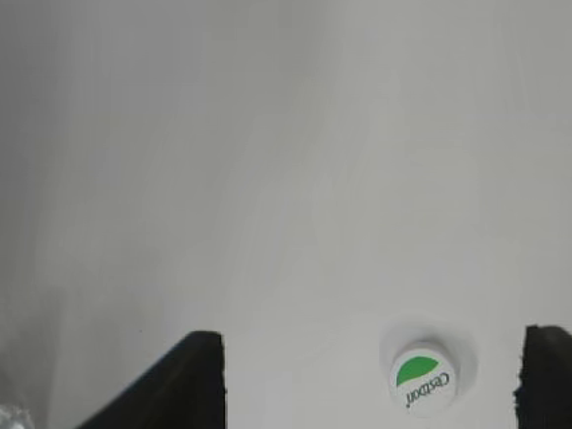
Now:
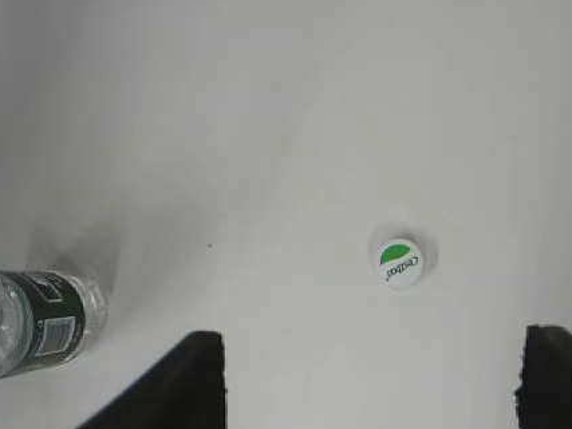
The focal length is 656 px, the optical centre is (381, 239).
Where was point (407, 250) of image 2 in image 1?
[434, 364]
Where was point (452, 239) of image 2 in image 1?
[494, 343]
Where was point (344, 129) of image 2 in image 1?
[341, 196]
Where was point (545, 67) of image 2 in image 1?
out of view
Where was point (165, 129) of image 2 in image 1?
[102, 204]
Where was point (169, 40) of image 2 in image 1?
[99, 84]
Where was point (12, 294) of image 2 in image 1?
out of view
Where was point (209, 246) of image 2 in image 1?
hidden
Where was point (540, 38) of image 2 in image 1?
out of view
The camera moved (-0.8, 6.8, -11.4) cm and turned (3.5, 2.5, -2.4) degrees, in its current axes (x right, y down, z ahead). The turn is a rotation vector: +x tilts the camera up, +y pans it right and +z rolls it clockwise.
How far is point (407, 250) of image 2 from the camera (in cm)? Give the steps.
Same point in image 1: (434, 364)
Lens distortion: small
Corrected for the turn = (434, 364) rotated by (-3.5, -2.5, 2.4) degrees = (400, 407)
Disparity in y = 407 - 250 = 157 px
Pixels from centre = 407 - 239 = 168 px
Depth = (focal length * move down - pixels from centre * move ahead) / disparity = (656 * 6.8 - 168 * (-11.4)) / 157 = (4460.8 - (-1915.2)) / 157 = 6376 / 157 = 40.6 cm
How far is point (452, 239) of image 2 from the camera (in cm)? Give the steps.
Same point in image 1: (494, 343)
Lens distortion: small
Corrected for the turn = (494, 343) rotated by (-3.5, -2.5, 2.4) degrees = (461, 388)
Disparity in y = 388 - 239 = 149 px
Pixels from centre = 388 - 239 = 149 px
Depth = (focal length * move down - pixels from centre * move ahead) / disparity = (656 * 6.8 - 149 * (-11.4)) / 149 = (4460.8 - (-1698.6)) / 149 = 6159.4 / 149 = 41.3 cm
